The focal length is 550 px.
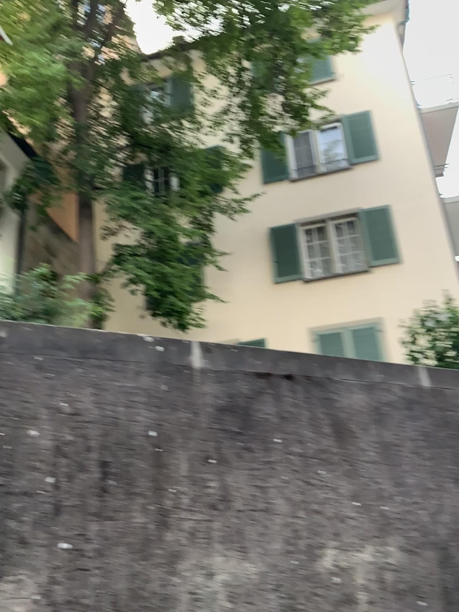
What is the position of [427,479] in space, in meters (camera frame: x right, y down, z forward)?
(1.18, 1.03, 3.29)

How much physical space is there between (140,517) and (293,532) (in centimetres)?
80

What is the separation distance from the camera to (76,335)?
2.49 metres

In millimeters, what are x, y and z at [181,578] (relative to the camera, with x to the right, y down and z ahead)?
(-197, 1117, 2270)

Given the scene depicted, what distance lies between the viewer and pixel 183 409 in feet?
8.63

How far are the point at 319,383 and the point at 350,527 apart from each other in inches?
30.4

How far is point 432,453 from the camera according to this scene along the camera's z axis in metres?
3.41

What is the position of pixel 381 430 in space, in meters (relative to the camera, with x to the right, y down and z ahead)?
(0.90, 0.74, 3.27)

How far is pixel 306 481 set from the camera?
9.26 feet

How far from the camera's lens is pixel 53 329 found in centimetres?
244

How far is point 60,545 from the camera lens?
82.6 inches

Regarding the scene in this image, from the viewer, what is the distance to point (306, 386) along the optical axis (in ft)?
10.2

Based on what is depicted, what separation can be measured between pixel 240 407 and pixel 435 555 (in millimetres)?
1409

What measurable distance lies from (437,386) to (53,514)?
2657 mm

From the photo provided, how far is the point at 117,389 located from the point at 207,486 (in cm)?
60

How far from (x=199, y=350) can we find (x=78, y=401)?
687mm

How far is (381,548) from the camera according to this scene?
288 centimetres

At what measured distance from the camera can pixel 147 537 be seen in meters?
2.28
